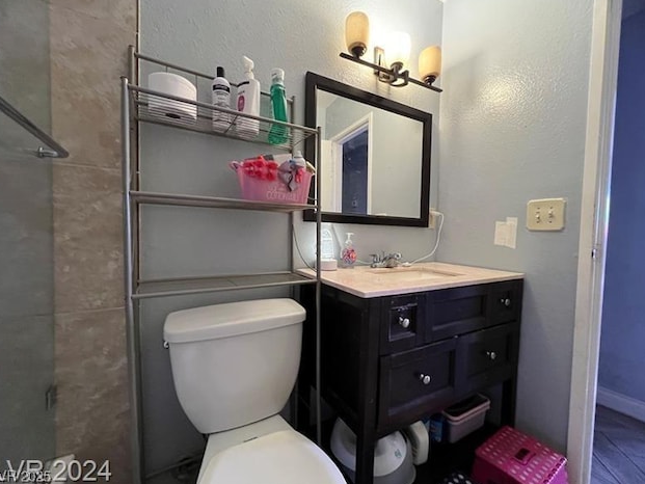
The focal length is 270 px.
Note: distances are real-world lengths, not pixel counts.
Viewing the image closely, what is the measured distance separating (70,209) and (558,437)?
1952 millimetres

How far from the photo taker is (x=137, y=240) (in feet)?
2.94

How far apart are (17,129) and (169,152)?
36 centimetres

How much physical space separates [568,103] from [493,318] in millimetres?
907

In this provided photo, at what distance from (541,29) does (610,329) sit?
174 centimetres

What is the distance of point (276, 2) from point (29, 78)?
2.95ft

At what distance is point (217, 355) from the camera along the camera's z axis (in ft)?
2.65

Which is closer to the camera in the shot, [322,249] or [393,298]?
[393,298]

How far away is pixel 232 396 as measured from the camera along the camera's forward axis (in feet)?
2.76

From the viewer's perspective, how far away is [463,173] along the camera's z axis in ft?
4.87

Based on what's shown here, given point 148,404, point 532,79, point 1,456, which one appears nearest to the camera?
point 1,456

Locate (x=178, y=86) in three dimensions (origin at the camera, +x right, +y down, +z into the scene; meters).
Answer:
(-0.42, -0.45, 0.79)

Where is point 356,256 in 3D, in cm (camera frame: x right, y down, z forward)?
(17, 7, 135)

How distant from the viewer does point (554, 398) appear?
45.0 inches

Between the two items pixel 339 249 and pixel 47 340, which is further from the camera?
pixel 339 249

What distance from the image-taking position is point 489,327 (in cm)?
111

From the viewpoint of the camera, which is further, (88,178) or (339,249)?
(339,249)

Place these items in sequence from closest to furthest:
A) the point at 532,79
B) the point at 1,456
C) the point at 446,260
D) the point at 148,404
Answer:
the point at 1,456 < the point at 148,404 < the point at 532,79 < the point at 446,260

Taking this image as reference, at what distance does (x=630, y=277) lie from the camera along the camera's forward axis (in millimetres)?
1615

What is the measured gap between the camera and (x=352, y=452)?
1.03m

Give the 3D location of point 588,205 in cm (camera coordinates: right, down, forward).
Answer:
(100, -14, 104)

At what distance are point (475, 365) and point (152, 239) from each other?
128cm

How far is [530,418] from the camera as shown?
3.99 ft
